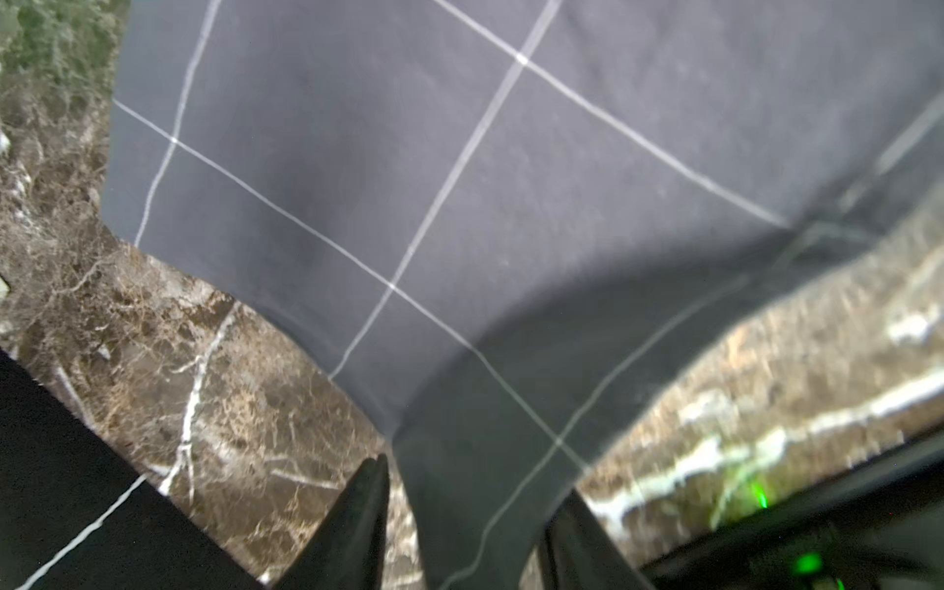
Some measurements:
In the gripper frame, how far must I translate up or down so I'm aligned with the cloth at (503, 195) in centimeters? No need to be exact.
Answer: up 7 centimetres
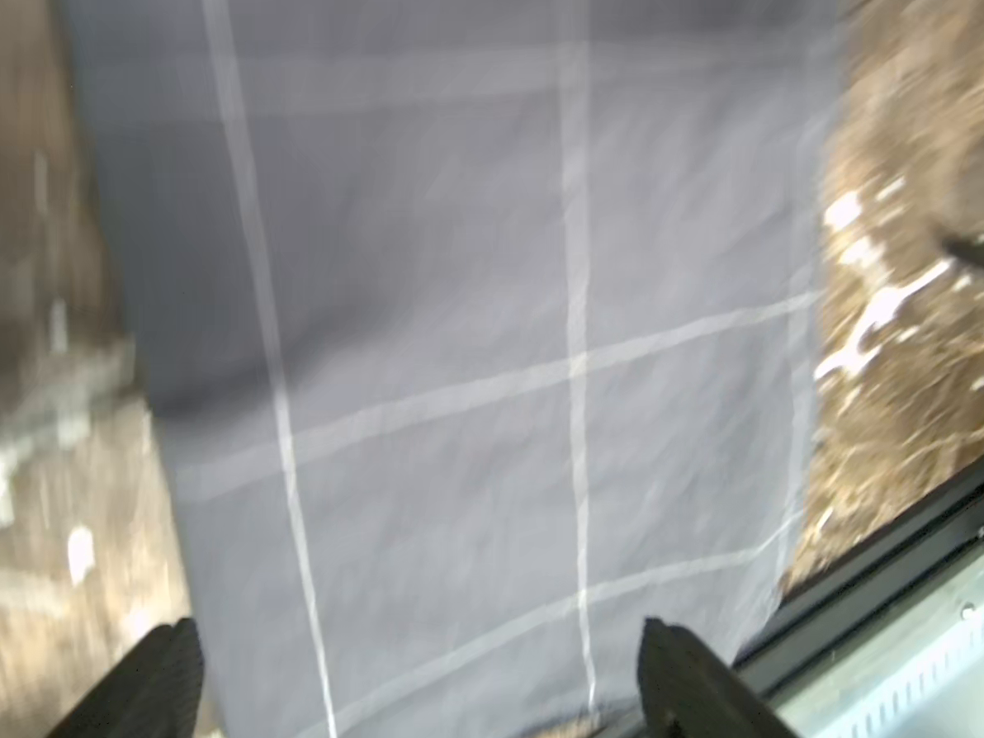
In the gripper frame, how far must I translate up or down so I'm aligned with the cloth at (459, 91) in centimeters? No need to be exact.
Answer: up 8 centimetres
